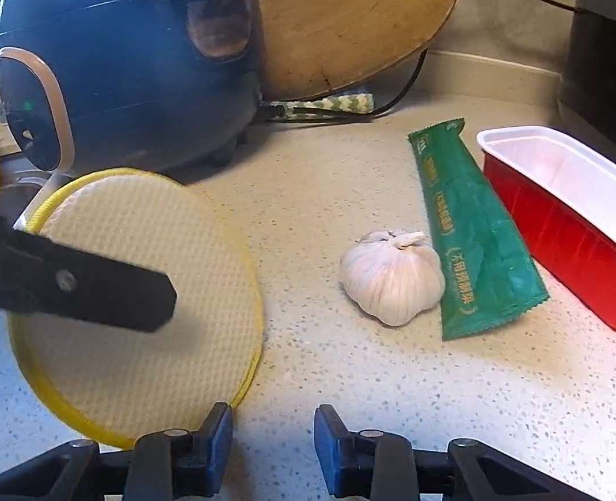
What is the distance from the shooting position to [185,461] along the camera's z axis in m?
0.083

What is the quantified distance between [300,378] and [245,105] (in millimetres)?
220

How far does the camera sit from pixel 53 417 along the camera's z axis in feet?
0.537

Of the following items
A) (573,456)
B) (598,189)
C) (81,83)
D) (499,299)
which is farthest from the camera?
(598,189)

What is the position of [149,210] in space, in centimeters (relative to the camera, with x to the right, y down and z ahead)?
(-6.1, -1.7, 15.7)

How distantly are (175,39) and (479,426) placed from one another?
0.886 ft

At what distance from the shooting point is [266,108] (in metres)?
0.409

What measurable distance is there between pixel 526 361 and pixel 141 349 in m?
0.183

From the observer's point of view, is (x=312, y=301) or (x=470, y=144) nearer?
(x=312, y=301)

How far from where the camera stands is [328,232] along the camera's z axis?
0.276 m

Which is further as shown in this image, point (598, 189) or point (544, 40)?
point (544, 40)

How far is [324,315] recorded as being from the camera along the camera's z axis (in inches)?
8.64

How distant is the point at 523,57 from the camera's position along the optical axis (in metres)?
0.521

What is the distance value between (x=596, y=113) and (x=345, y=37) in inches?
10.68

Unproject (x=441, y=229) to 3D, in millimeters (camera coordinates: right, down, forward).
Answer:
(84, -15, 260)

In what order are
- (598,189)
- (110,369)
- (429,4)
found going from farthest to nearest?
(429,4) → (598,189) → (110,369)

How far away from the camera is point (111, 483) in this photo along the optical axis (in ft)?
0.250

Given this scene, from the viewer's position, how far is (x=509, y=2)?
47.0cm

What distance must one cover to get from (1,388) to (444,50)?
60.2 cm

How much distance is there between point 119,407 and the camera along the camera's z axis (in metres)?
0.131

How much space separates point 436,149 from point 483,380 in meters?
0.202

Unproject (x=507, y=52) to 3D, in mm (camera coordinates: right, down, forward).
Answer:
(285, -291, 517)

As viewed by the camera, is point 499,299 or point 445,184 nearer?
point 499,299
